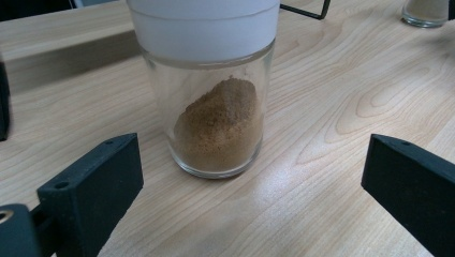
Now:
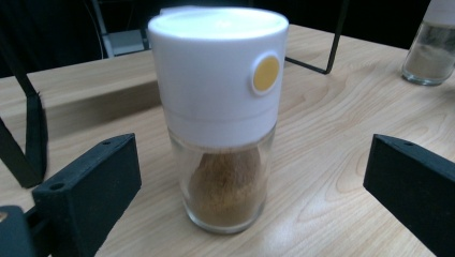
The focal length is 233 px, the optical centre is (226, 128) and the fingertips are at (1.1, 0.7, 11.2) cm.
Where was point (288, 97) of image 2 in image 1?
[281, 43]
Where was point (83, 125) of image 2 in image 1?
[50, 78]
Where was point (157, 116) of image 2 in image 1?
[136, 66]
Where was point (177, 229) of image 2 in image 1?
[165, 178]
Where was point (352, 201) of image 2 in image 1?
[353, 142]
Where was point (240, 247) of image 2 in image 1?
[236, 192]
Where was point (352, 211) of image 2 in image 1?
[353, 151]
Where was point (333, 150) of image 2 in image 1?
[331, 93]
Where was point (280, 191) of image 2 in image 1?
[276, 135]
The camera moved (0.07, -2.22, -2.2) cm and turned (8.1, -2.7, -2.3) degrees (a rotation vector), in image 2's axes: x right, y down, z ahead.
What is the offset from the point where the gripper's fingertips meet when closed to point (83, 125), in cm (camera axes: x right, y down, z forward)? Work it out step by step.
Same point in image 1: (50, 78)
Lens distortion: small
Corrected for the turn = (50, 78) rotated by (-8.1, 2.7, 2.3) degrees = (72, 106)
Shift in y = 106 - 125 = -19 px
Pixels from centre = 106 - 128 = -22 px
Depth = (focal length · move down - pixels from centre · move ahead) / shift = (233 · (-2.22) - (-22) · (-2.2)) / (-19) = (-517.26 - 48.4) / (-19) = -565.66 / (-19) = 29.8 cm
Right of the camera ≈ -18.5 cm
Down from the camera ≈ -0.3 cm
From the fingertips = (right, down, depth) - fingertips = (-18.5, -0.3, 29.8) - (1.1, 0.7, 11.2) = (-19.6, -1.0, 18.6) cm
Between the fingers? no
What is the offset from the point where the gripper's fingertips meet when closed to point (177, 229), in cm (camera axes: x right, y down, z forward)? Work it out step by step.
Same point in image 1: (165, 178)
Lens distortion: small
Corrected for the turn = (165, 178) rotated by (-8.1, 2.7, 2.3) degrees = (172, 211)
Shift in y = 211 - 229 = -18 px
Pixels from centre = 211 - 128 = 83 px
Depth = (focal length · move down - pixels from centre · move ahead) / shift = (233 · (-2.22) - 83 · (-2.2)) / (-18) = (-517.26 - (-182.6)) / (-18) = -334.66 / (-18) = 18.6 cm
Right of the camera = (x - centre x) · depth / focal length = (177 - 226) · 18.6 / 233 = -3.9 cm
Down from the camera = (y - centre y) · depth / focal length = (229 - 128) · 18.6 / 233 = 8.1 cm
From the fingertips = (right, down, depth) - fingertips = (-3.9, 8.1, 18.6) - (1.1, 0.7, 11.2) = (-5.0, 7.4, 7.4) cm
Between the fingers? no
